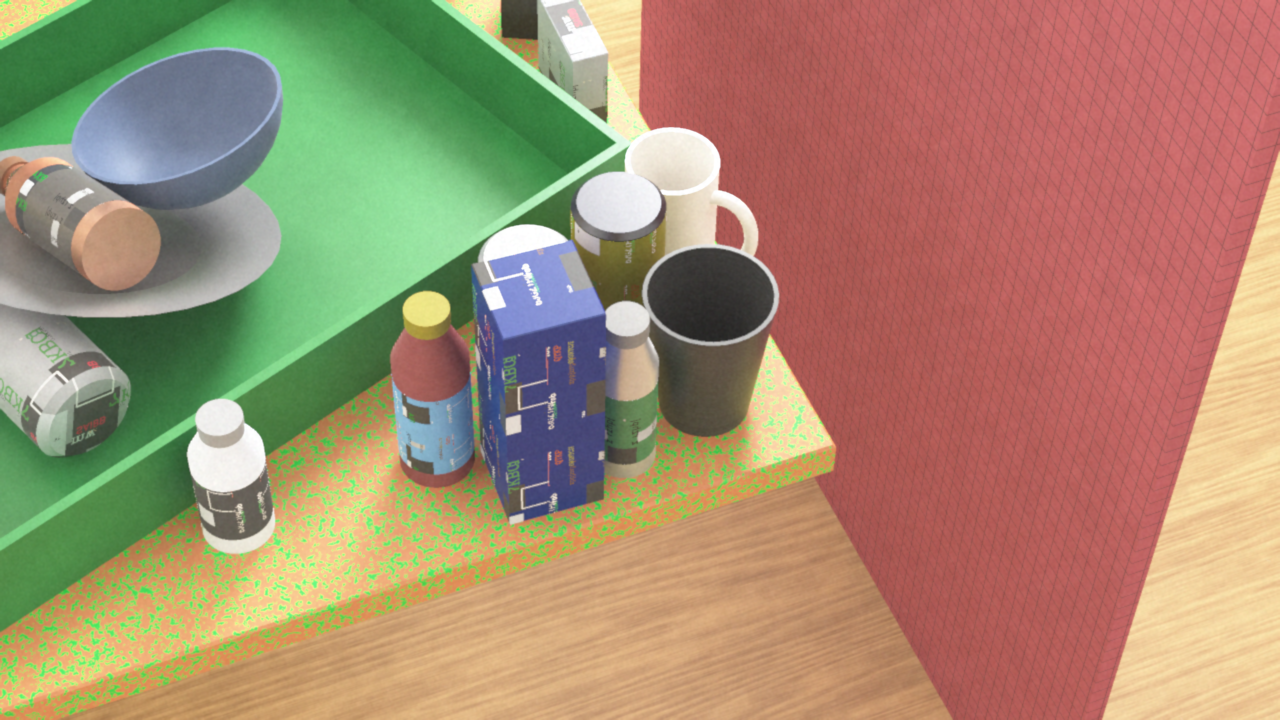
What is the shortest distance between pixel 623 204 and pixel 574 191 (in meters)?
0.10

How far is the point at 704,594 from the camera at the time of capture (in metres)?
2.53

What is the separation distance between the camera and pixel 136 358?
1.70 m

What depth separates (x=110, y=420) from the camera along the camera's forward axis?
1.63 meters

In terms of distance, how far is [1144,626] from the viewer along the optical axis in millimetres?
2516

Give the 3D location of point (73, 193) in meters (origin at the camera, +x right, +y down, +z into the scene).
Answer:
(-0.385, -0.113, 1.627)

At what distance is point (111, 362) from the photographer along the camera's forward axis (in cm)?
161.7

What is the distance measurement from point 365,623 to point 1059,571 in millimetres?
781

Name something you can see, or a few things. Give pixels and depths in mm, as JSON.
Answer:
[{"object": "box", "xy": [573, 54], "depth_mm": 1800}, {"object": "cup", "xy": [708, 312], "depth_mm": 1666}]

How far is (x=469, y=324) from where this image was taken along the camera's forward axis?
1727mm

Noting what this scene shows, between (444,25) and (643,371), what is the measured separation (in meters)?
0.42

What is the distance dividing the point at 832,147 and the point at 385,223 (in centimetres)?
64.6

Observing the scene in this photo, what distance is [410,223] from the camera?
5.863ft

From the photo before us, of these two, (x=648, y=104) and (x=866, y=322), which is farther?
(x=648, y=104)

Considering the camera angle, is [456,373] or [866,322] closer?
[456,373]

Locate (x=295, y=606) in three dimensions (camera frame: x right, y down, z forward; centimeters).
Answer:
(-22.6, 16.1, 156.6)

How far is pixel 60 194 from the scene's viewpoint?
64.20 inches

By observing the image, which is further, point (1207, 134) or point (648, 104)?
point (648, 104)
